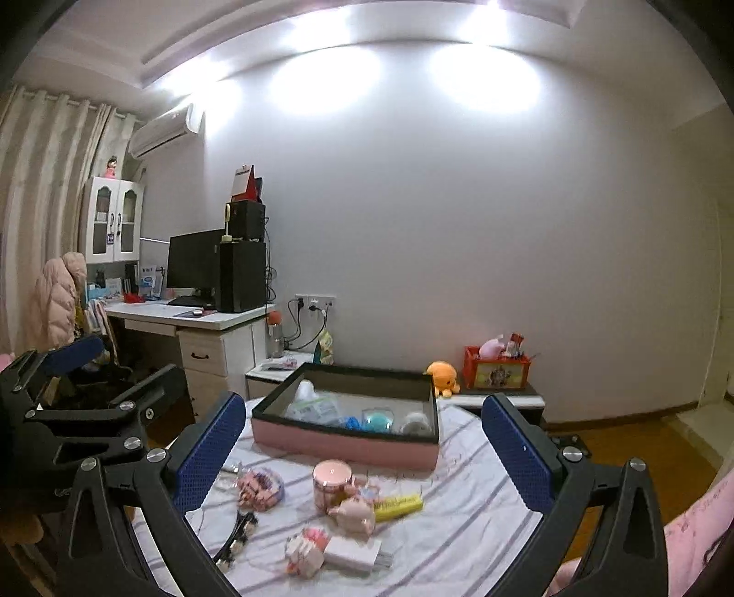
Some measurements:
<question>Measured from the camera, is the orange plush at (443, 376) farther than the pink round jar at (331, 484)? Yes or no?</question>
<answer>yes</answer>
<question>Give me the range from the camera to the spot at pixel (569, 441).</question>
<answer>128.4 centimeters</answer>
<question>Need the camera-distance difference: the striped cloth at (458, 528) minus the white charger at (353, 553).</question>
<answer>3.9 centimeters</answer>
